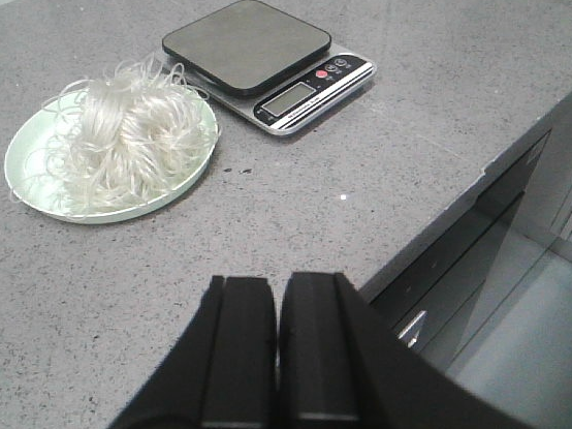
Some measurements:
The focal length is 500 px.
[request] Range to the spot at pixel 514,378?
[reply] 122.9 centimetres.
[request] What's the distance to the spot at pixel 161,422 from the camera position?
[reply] 7.0 centimetres.
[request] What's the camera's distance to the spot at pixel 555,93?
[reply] 49.9 centimetres.
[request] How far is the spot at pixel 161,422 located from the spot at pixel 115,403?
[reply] 27.2 centimetres.
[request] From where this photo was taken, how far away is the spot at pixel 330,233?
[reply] 39.3 centimetres.
